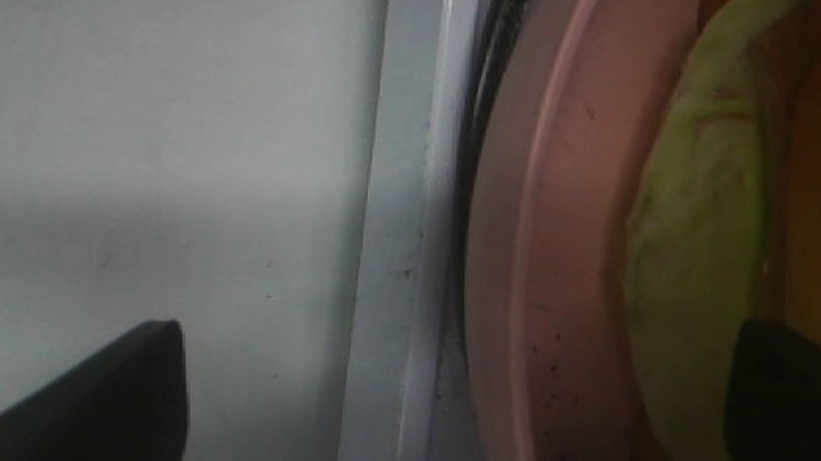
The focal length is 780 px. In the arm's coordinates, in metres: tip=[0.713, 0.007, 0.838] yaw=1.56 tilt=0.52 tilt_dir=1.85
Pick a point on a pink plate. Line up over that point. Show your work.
Pink plate: at (611, 22)
Spot straight below the gripper: (273, 224)
Error right in the image ≈ 0.065 m
Error up in the image ≈ 0.053 m
Image right, in the arm's axes = (cos(yaw), sin(yaw)) = (cos(1.56), sin(1.56)) = (0.011, 1.000)
Image up, in the arm's axes = (-sin(yaw), cos(yaw)) = (-1.000, 0.011)
Move = error right * image right + error up * image up = 0.065 * (0.011, 1.000) + 0.053 * (-1.000, 0.011) = (-0.052, 0.066) m
Goal = tip + move = (0.713, 0.007) + (-0.052, 0.066) = (0.661, 0.073) m
Distance to move = sqrt((-0.052)^2 + 0.066^2) = 0.084 m
Lined up before moving (within 0.02 m)? 0.084 >= 0.02, so no
